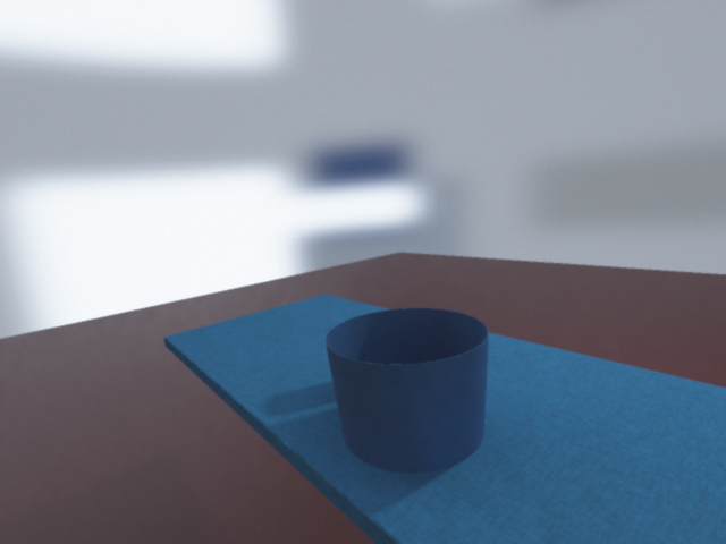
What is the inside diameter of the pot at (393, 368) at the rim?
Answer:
0.221 meters
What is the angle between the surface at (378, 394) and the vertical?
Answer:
4 degrees
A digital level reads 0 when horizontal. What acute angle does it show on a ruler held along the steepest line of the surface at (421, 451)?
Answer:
85 degrees
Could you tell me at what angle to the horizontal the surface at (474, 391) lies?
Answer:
86 degrees
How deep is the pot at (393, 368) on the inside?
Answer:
0.138 meters
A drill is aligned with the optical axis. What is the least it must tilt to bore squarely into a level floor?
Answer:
79 degrees
